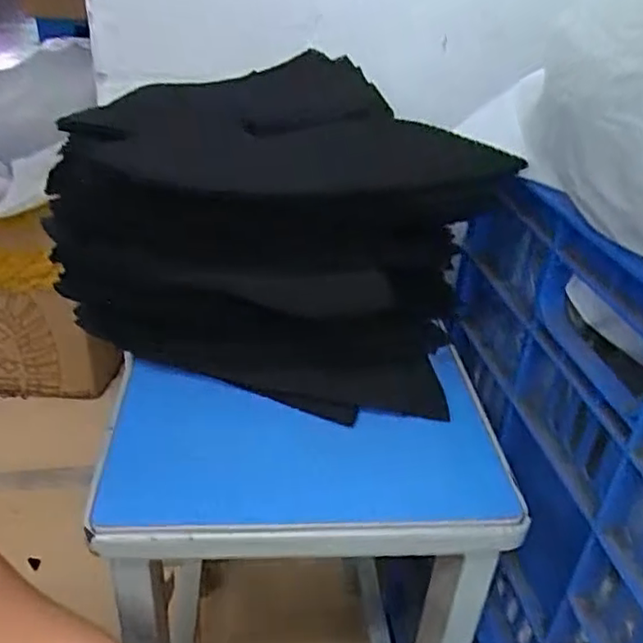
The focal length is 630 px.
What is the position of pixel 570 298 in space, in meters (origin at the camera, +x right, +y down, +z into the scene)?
(0.139, -0.013, 0.354)

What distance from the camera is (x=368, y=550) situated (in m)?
0.33

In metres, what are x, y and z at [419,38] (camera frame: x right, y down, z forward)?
(0.082, -0.236, 0.524)

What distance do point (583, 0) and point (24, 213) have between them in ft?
2.18

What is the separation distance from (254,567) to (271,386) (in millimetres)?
434

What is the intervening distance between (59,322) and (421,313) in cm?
69.3

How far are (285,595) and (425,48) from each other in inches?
23.68

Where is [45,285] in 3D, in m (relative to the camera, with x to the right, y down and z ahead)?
(-0.386, -0.050, 0.880)

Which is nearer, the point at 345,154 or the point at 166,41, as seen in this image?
the point at 345,154

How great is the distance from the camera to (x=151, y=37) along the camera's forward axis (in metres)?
0.58

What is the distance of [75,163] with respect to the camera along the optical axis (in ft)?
1.07

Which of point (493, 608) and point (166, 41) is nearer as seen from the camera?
point (493, 608)

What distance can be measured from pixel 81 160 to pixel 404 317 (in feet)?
0.67

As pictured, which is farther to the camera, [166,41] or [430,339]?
[166,41]

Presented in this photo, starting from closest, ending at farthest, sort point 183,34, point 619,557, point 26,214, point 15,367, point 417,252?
1. point 619,557
2. point 417,252
3. point 183,34
4. point 26,214
5. point 15,367

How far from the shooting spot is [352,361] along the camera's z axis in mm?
399

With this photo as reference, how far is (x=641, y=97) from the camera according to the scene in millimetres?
227

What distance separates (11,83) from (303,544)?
1096mm

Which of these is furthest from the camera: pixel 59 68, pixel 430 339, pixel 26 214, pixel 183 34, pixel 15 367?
pixel 59 68

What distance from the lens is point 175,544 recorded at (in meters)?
0.32

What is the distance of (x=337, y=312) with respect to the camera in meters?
0.38

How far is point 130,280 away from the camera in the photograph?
360 millimetres

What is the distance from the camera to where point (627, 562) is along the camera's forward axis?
0.31m
